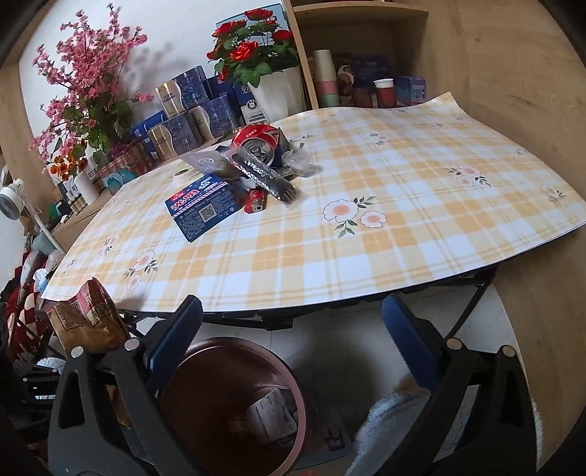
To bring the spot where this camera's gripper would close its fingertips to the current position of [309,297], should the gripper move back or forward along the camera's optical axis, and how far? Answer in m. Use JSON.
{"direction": "forward", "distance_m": 0.042}

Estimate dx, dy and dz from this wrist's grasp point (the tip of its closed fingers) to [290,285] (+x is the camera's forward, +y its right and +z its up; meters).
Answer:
(0.055, -0.003, -0.005)

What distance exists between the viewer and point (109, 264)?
0.930 feet

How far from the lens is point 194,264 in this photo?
0.762 feet

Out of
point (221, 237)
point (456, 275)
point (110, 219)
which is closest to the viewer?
point (456, 275)

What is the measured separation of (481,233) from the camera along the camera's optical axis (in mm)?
166

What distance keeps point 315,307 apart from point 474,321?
66.0 cm

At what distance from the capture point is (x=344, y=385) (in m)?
0.493

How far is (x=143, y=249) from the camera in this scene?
0.936 feet

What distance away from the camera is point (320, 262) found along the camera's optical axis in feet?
0.641

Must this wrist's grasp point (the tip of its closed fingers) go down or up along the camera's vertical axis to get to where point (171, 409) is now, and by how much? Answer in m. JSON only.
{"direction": "down", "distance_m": 0.264}

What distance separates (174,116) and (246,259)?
0.861 meters

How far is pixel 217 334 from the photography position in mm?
696

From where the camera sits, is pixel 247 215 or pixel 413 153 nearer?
pixel 247 215

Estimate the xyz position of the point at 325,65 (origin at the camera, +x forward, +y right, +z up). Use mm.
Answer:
(517, 94, 492)

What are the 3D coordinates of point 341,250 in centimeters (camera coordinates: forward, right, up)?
(19.9, 4.3, -1.4)

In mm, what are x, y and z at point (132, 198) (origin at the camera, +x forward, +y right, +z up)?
(504, -447, 102)

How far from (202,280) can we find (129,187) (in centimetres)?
65.0

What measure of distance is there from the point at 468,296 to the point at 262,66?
913mm

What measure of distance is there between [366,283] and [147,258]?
0.912 feet

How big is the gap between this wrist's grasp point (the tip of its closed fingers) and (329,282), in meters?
0.055

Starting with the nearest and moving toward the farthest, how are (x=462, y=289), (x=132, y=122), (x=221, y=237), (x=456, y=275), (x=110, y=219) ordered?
(x=456, y=275) < (x=221, y=237) < (x=110, y=219) < (x=462, y=289) < (x=132, y=122)

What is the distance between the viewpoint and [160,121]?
820 mm

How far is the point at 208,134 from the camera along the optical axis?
82.9cm

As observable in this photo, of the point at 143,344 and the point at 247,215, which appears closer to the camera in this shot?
the point at 143,344

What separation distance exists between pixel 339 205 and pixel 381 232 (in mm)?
63

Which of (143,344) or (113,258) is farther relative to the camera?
(113,258)
